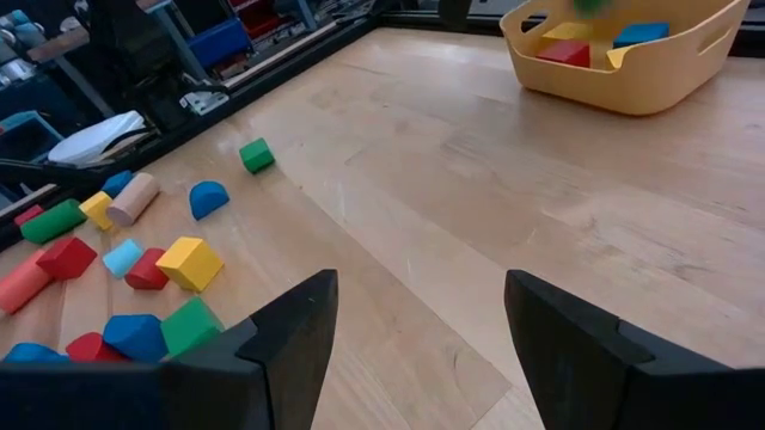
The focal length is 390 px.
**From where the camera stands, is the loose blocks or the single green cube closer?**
The loose blocks

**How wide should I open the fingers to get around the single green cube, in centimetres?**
3.1 cm

